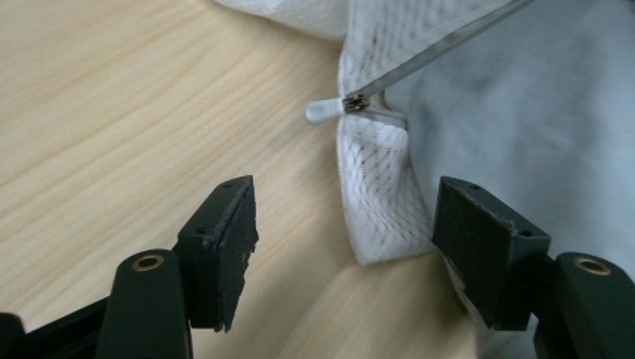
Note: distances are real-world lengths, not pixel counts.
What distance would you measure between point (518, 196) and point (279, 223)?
0.328ft

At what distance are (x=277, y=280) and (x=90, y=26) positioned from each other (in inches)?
7.65

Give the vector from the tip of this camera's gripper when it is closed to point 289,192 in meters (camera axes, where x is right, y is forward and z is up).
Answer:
(-0.024, 0.052, 0.001)

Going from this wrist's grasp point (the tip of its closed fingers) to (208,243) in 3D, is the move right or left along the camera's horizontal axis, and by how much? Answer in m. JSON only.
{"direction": "left", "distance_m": 0.032}

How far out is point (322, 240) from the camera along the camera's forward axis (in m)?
0.16

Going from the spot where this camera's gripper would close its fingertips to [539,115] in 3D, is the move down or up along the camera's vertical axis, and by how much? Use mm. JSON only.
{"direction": "up", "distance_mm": 31}

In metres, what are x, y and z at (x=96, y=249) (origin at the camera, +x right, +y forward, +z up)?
(-0.096, 0.141, -0.030)

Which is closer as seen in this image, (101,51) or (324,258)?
(324,258)

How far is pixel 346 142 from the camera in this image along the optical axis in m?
0.15

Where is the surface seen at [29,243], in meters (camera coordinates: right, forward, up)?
(-0.124, 0.138, -0.027)

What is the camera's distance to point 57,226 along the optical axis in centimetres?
14.3

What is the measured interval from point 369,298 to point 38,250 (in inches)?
5.70

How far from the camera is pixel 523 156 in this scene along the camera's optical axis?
4.75 inches

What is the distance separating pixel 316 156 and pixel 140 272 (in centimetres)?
12.5

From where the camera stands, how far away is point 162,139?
0.17 m

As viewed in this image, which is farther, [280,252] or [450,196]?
[280,252]

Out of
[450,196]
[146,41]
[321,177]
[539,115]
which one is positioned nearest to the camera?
[450,196]

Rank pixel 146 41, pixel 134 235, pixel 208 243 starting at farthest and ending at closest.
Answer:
pixel 146 41 → pixel 134 235 → pixel 208 243

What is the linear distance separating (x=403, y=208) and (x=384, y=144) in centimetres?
3.2

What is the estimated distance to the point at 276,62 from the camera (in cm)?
20.6

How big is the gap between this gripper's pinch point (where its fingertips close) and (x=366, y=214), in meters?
0.04

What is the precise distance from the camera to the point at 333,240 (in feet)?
0.52

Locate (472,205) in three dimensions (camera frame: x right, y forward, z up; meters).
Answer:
(0.039, 0.082, -0.007)

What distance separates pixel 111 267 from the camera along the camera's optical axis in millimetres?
138

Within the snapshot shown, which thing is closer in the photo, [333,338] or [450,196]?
[450,196]

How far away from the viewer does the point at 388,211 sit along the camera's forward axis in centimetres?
15.1

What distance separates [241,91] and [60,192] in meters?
0.10
